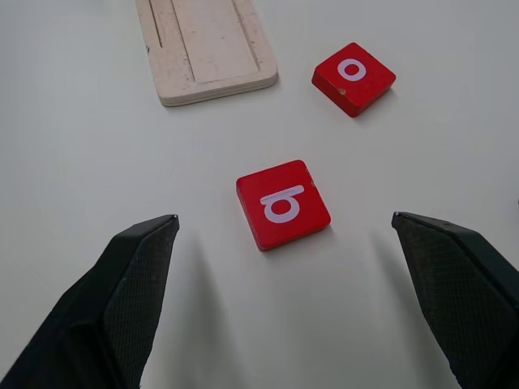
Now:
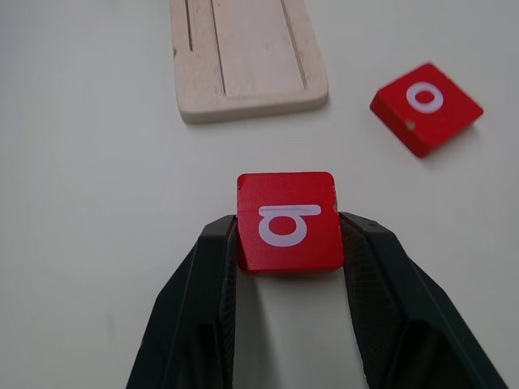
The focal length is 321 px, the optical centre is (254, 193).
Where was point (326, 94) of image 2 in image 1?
[276, 74]
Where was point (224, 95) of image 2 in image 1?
[194, 81]
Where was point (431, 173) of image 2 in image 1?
[363, 127]
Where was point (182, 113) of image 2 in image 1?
[161, 99]
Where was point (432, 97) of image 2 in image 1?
[357, 69]
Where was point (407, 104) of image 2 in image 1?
[339, 76]
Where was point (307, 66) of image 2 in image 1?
[259, 52]
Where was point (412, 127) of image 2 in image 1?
[344, 94]
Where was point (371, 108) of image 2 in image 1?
[312, 81]
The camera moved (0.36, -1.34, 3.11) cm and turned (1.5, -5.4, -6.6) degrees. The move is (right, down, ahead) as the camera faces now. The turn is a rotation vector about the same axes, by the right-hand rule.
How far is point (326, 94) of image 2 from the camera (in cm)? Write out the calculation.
Match in image 1: (276, 74)
Lens distortion: small
Without the rotation = (276, 74) rotated by (-1.5, 5.4, 6.6) degrees = (319, 87)
Disparity in x = 319 − 326 = -7 px, too small to triangulate
Depth ≈ 12.9 cm
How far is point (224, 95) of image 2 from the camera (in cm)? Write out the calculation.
Match in image 1: (194, 81)
Lens distortion: small
Without the rotation = (194, 81) rotated by (-1.5, 5.4, 6.6) degrees = (238, 87)
Disparity in x = 238 − 224 = 14 px
Pixels from centre = 238 − 254 = -16 px
Depth = (focal length × move right − pixels from centre × move ahead) / disparity = (321 × 0.36 − (-16) × 3.11) / 14 = (115.56 − (-49.76)) / 14 = 165.32 / 14 = 11.8 cm
